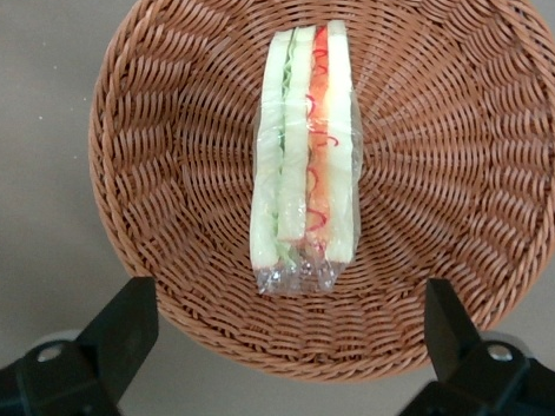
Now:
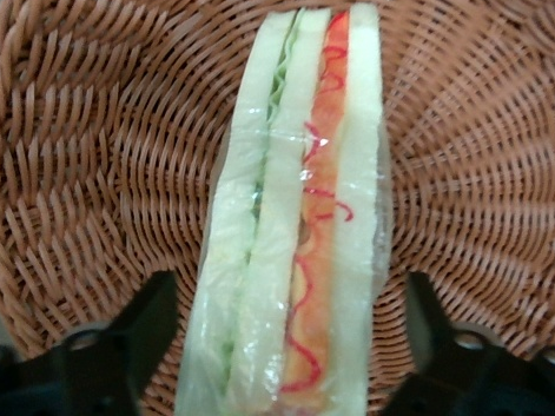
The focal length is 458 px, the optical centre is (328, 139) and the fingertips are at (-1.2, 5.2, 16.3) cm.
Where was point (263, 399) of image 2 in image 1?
[297, 234]
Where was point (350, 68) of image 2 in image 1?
[330, 61]
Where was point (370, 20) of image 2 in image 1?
[340, 30]
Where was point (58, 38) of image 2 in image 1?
[144, 60]
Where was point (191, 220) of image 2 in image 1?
[233, 180]
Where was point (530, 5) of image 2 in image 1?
[444, 11]
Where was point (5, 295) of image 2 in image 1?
[119, 233]
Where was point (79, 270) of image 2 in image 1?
[160, 219]
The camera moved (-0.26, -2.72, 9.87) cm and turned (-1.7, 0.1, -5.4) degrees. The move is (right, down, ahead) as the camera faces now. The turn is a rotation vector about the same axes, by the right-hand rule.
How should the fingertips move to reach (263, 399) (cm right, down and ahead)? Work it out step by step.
Same point in image 1: (297, 234)
Lens distortion: small
With the camera's turn undone = (297, 234) rotated by (1.7, -0.1, 5.4) degrees = (288, 217)
Disparity in y = 217 - 399 = -182 px
Pixels from centre = 217 - 139 = 78 px
Depth = (focal length · move down - pixels from centre · move ahead) / disparity = (458 · (-2.72) - 78 · 9.87) / (-182) = (-1245.76 - 769.86) / (-182) = -2015.62 / (-182) = 11.1 cm
Right of the camera = (x - centre x) · depth / focal length = (263 - 328) · 11.1 / 458 = -1.6 cm
Down from the camera = (y - centre y) · depth / focal length = (399 - 139) · 11.1 / 458 = 6.3 cm
Offset = (right, down, depth) - fingertips = (-1.6, 6.3, 11.1) - (-1.2, 5.2, 16.3) = (-0.4, 1.1, -5.2) cm
Between the fingers? no
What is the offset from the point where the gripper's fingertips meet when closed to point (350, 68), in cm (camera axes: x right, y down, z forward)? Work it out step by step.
Same point in image 1: (330, 61)
Lens distortion: small
With the camera's turn undone = (330, 61) rotated by (1.7, -0.1, 5.4) degrees = (337, 47)
Disparity in y = 47 - 68 = -21 px
Pixels from centre = 47 - 139 = -92 px
Depth = (focal length · move down - pixels from centre · move ahead) / disparity = (458 · (-2.72) - (-92) · 9.87) / (-21) = (-1245.76 - (-908.04)) / (-21) = -337.72 / (-21) = 16.1 cm
Right of the camera = (x - centre x) · depth / focal length = (350 - 328) · 16.1 / 458 = 0.8 cm
Down from the camera = (y - centre y) · depth / focal length = (68 - 139) · 16.1 / 458 = -2.5 cm
Offset = (right, down, depth) - fingertips = (0.8, -2.5, 16.1) - (-1.2, 5.2, 16.3) = (2.0, -7.7, -0.2) cm
Between the fingers? no
